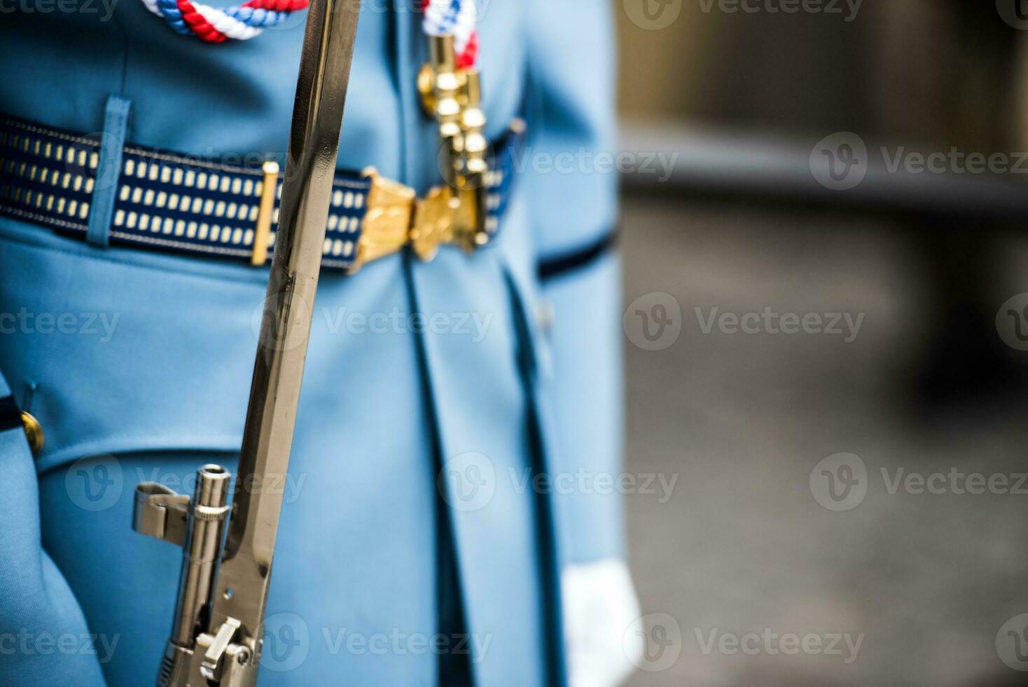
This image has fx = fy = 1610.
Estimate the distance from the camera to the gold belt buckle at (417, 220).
around 75.7 centimeters

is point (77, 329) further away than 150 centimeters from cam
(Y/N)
N

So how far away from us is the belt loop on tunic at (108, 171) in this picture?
around 67.9 centimeters

